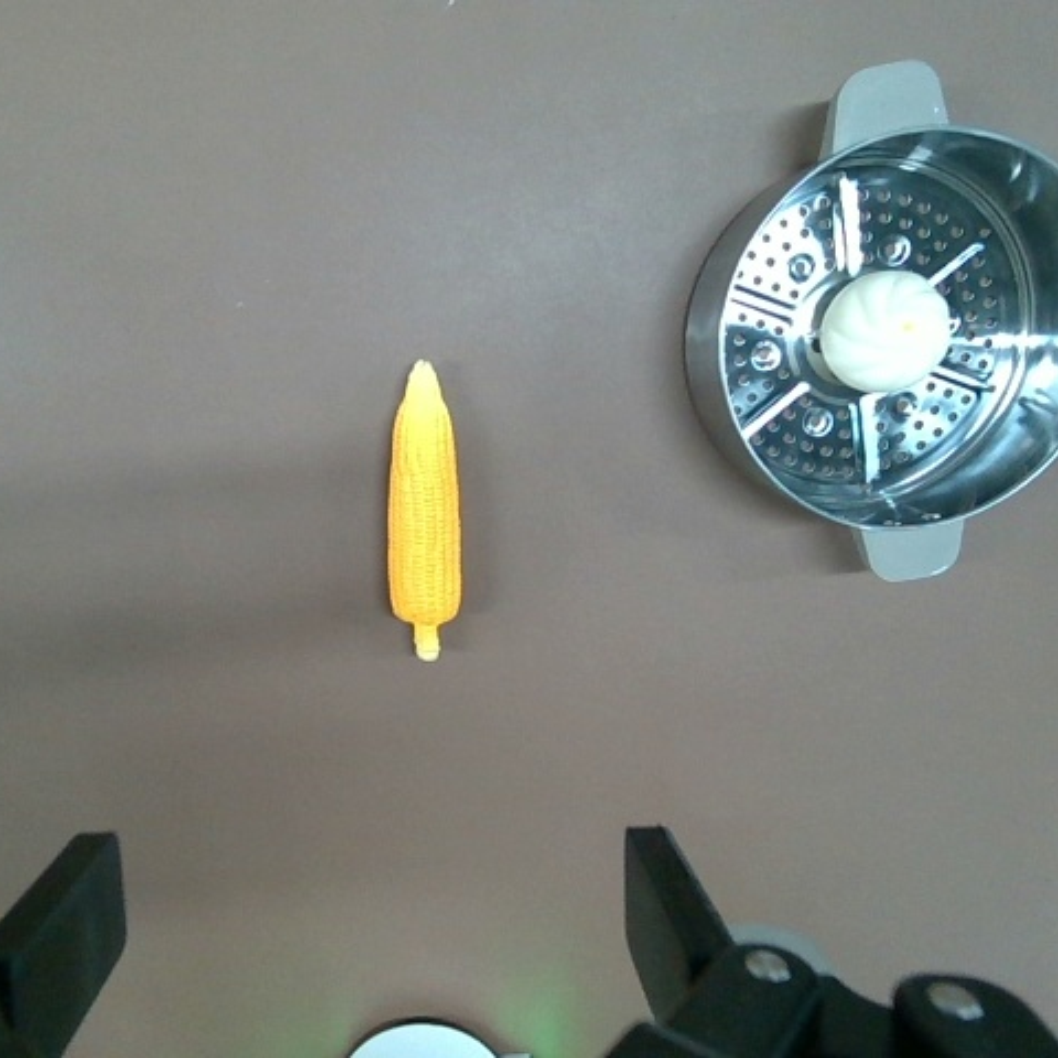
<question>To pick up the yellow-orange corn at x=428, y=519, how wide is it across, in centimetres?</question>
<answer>A grasp on the yellow-orange corn at x=428, y=519 requires a jaw opening of about 4.9 cm.</answer>
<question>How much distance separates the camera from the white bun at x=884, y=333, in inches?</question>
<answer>From the viewpoint of this photo, the white bun at x=884, y=333 is 21.2 in away.</answer>
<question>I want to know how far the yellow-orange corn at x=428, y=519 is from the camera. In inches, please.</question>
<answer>Measured from the camera, the yellow-orange corn at x=428, y=519 is 22.5 in away.</answer>
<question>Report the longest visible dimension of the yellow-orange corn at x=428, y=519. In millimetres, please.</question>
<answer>The true length of the yellow-orange corn at x=428, y=519, not its pixel size, is 211 mm.</answer>
